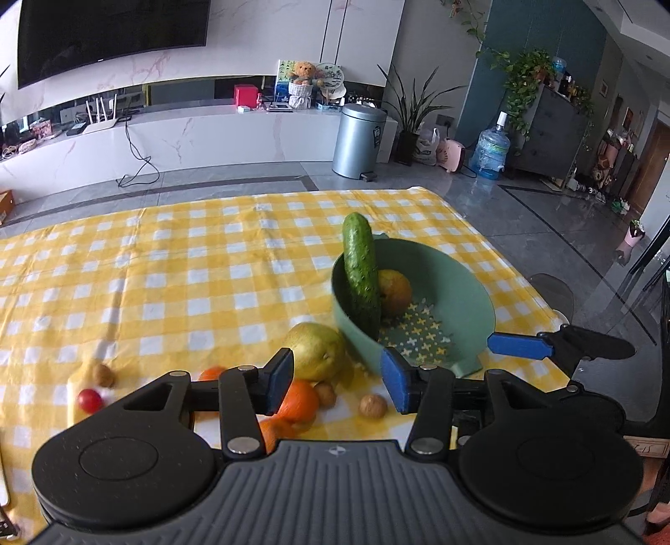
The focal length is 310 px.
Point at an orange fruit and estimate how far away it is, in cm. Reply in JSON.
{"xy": [396, 291], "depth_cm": 36.6}
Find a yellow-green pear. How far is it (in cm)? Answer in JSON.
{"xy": [316, 350], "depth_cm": 28.1}
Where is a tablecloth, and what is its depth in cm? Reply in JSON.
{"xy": [188, 273], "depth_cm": 40.7}
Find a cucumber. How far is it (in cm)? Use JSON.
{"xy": [361, 273], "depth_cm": 33.7}
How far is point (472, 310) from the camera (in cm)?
37.0
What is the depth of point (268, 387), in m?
0.101
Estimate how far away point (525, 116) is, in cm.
206.2
